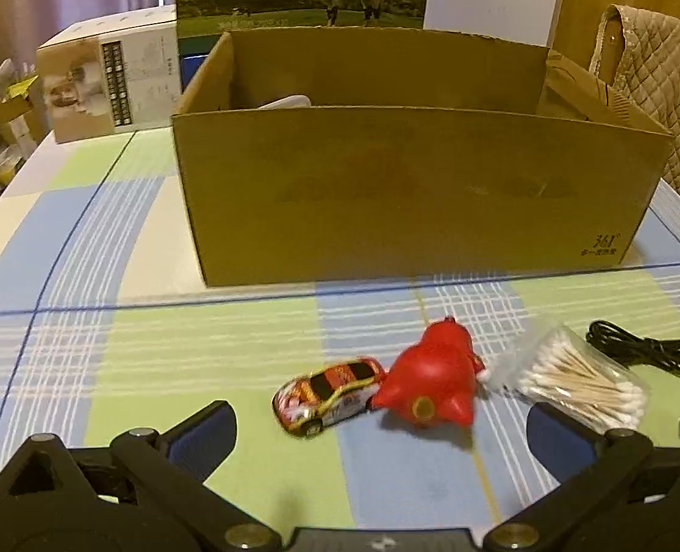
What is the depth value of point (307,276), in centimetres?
Around 31.3 cm.
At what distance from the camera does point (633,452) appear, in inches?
Around 2.9 in.
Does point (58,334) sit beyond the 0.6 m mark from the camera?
No.
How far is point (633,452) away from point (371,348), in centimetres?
Around 20.9 cm.
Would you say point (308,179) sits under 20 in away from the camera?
Yes.
